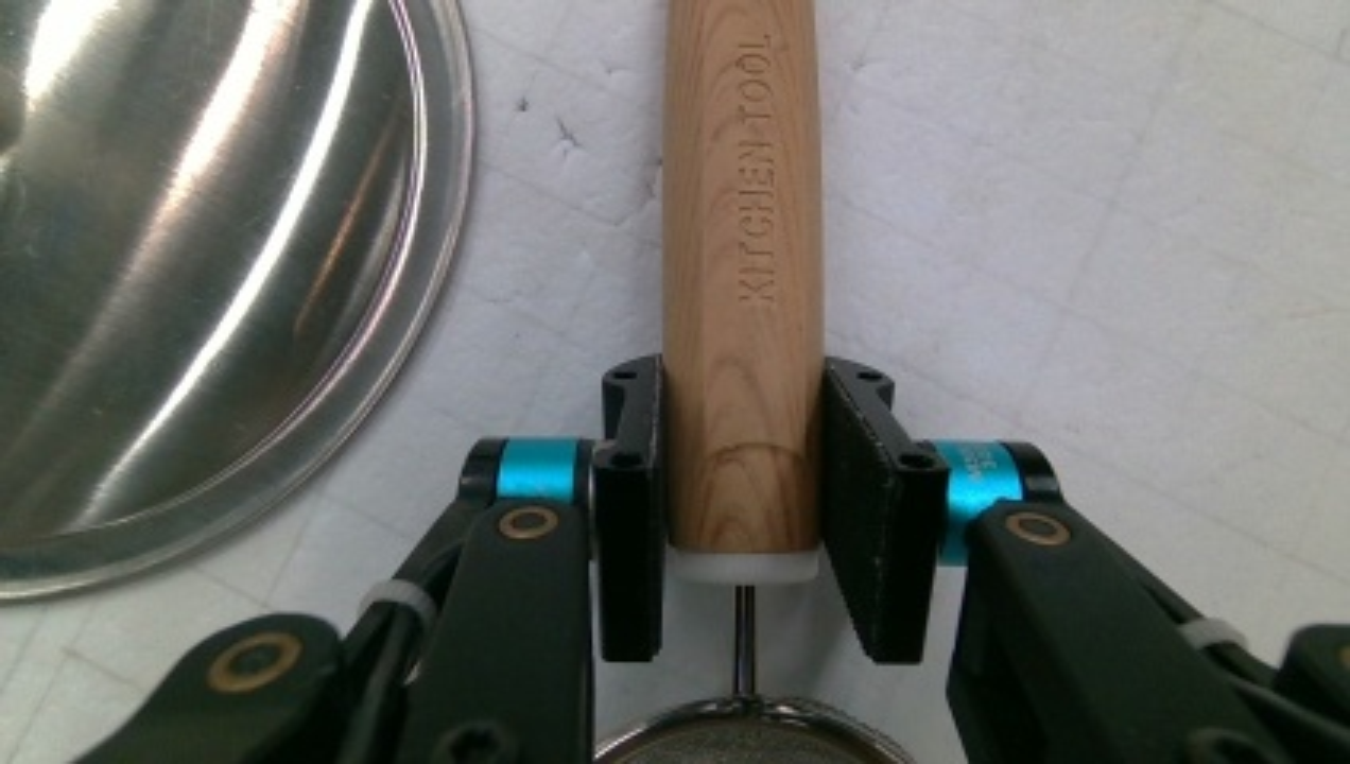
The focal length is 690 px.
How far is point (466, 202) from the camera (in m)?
0.113
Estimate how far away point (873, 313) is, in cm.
11.2
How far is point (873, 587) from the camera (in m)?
0.071
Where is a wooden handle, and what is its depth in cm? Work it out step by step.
Location: (743, 351)
Endpoints: (667, 276), (819, 276)
Span in the image = 819 - 667 = 152 px
True span ~ 1.9 cm
Depth = focal length * true span / span in the image = 690 * 1.9 / 152 = 8.6 cm
